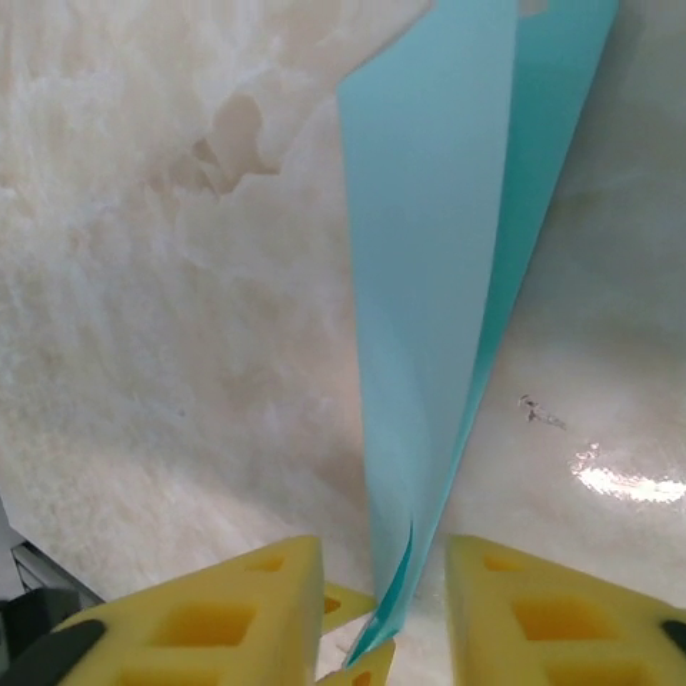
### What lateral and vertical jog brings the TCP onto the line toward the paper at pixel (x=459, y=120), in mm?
right 17mm and up 64mm

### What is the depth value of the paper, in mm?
126mm

